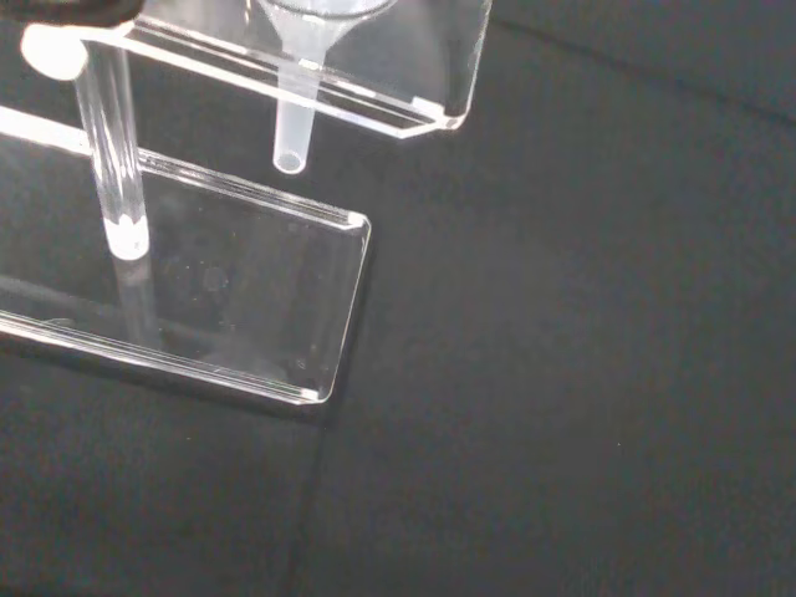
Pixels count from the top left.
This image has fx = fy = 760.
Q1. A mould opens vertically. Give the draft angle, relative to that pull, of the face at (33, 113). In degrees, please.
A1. 90°

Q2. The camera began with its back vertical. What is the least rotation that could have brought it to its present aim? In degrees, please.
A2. 62°

